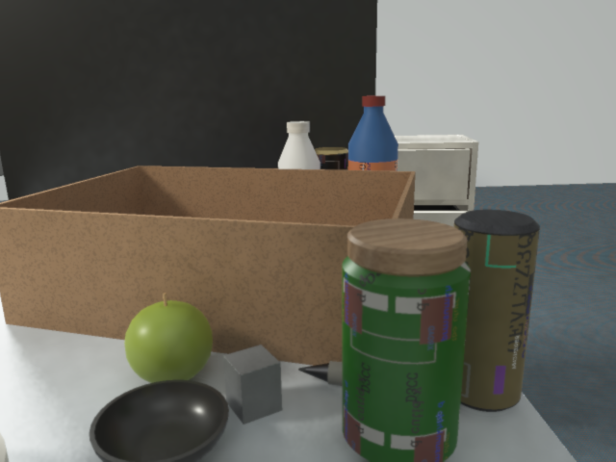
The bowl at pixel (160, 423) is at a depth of 339mm.
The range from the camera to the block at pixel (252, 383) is 340mm.
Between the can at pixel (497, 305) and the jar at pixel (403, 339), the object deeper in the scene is the can.
